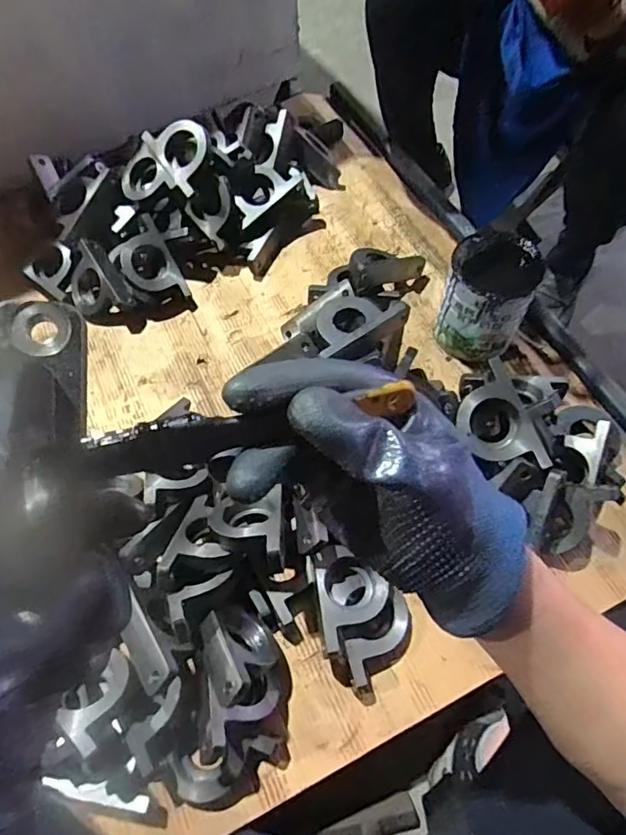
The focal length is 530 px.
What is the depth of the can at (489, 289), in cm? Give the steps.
Endpoints: (514, 232), (454, 359)
Actual size ≈ 21.3 cm
Size in the image = √((514 - 454)² + (359 - 232)²) = 140 px
Distance = focal length · actual size / size in the image = 530 · 21.3 / 140 = 80.6 cm
